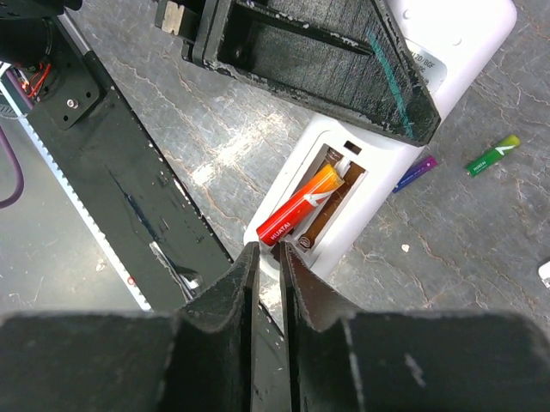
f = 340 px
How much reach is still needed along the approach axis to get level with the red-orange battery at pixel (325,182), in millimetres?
12 mm.
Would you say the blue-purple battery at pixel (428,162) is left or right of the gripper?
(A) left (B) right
(B) right
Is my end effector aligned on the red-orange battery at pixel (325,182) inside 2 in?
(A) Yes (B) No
(A) Yes
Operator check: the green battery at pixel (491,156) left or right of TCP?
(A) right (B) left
(A) right
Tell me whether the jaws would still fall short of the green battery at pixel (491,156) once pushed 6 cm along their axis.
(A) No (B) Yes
(B) Yes
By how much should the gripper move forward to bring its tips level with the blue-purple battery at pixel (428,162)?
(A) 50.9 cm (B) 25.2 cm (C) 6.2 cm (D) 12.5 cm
(D) 12.5 cm
